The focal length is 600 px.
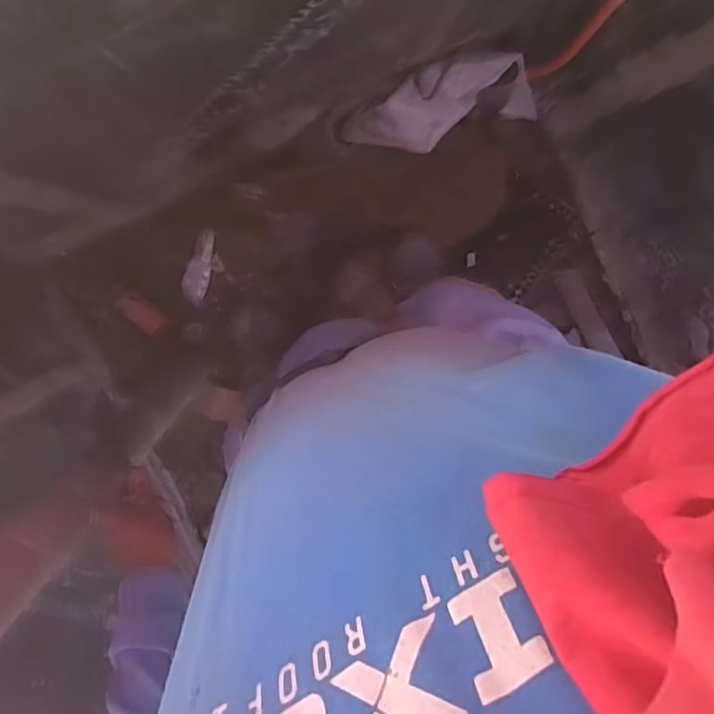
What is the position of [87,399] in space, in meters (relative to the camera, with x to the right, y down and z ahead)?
(-0.525, 0.079, 1.141)

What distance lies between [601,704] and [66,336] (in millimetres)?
1351

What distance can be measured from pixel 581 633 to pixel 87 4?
0.386m

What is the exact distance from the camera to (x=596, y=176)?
4.195 ft

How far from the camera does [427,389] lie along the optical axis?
1.052 feet

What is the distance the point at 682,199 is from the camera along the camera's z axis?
1036 millimetres

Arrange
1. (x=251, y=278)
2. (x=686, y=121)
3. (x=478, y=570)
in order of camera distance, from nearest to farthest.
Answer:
(x=478, y=570) < (x=686, y=121) < (x=251, y=278)

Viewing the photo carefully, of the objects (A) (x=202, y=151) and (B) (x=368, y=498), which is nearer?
(B) (x=368, y=498)

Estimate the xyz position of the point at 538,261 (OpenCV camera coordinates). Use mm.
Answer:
(421, -229, 1406)

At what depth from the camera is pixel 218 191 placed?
4.220 ft

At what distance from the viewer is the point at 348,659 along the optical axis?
219 mm

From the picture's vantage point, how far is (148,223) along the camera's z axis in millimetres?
1286

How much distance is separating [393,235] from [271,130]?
490mm

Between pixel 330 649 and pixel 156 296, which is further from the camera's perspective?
pixel 156 296

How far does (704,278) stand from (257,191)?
0.899 meters

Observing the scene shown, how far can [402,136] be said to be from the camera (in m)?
1.195

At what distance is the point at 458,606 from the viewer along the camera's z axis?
21.0cm

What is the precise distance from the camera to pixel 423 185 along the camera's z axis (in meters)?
1.438

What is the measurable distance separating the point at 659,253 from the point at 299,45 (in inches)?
33.02

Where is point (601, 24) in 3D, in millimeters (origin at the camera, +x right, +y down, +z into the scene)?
(404, -555, 959)

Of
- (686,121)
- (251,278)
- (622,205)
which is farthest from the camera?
(251,278)

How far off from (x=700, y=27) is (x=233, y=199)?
35.71 inches
